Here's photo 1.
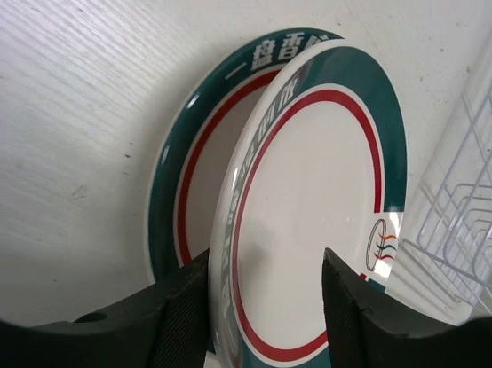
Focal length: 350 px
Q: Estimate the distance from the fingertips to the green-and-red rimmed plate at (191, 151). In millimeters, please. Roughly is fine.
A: 60 mm
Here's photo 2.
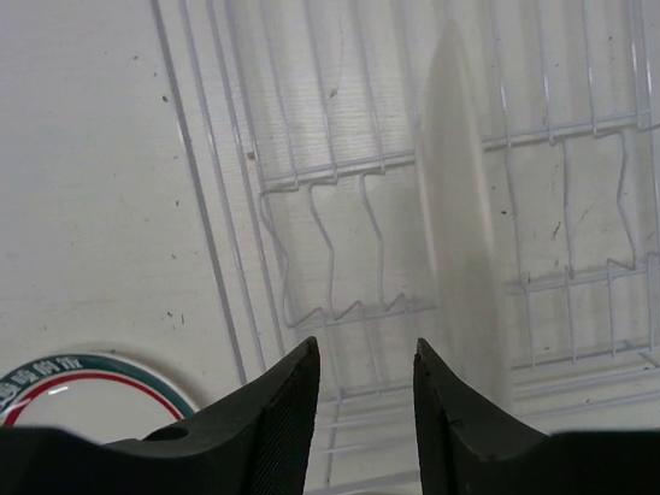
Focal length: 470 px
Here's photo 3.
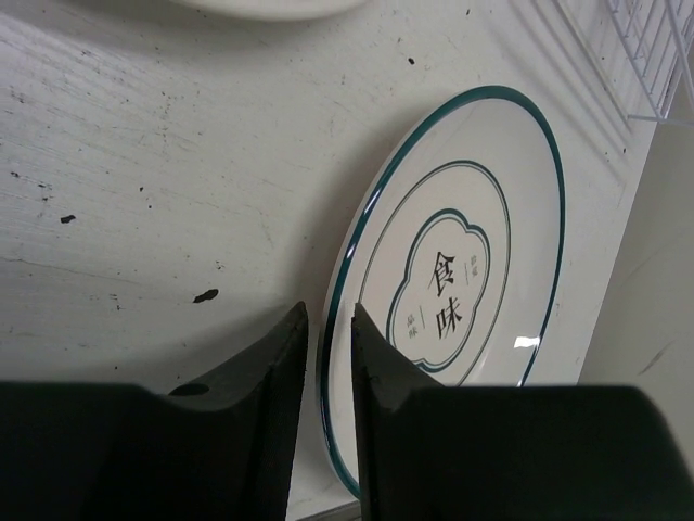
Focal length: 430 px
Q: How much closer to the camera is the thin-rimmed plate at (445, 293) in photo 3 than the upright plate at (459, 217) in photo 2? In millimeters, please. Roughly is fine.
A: 135 mm
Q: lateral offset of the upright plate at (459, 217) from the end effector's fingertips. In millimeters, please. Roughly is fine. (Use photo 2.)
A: right by 60 mm
